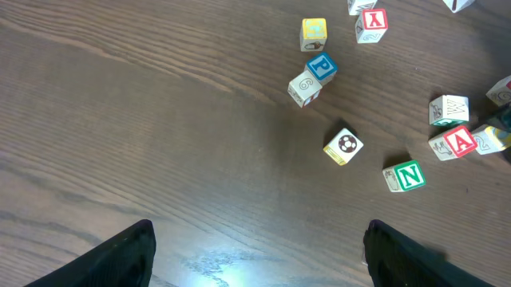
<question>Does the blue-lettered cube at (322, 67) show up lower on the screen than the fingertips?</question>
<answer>No.</answer>
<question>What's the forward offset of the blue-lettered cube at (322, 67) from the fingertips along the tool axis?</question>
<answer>Depth-wise, along the approach, the blue-lettered cube at (322, 67) lies in front of the fingers by 26.2 cm.</answer>
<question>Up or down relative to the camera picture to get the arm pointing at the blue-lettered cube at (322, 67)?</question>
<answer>To line up on the blue-lettered cube at (322, 67), the camera view shows the gripper should go up.</answer>
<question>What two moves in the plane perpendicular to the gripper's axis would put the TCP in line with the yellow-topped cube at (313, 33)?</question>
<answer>The gripper is lined up with the yellow-topped cube at (313, 33) once it moves 7.3 cm to the right and 5.4 cm up.</answer>
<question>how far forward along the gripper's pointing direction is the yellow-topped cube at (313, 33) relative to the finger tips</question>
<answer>Looking down the gripper's axis, the fingertips are behind the yellow-topped cube at (313, 33) by 29.2 cm.</answer>
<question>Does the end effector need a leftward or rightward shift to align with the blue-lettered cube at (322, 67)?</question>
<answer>To center on the blue-lettered cube at (322, 67), the arm must translate right.</answer>
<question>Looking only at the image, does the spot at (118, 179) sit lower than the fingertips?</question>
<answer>No.</answer>
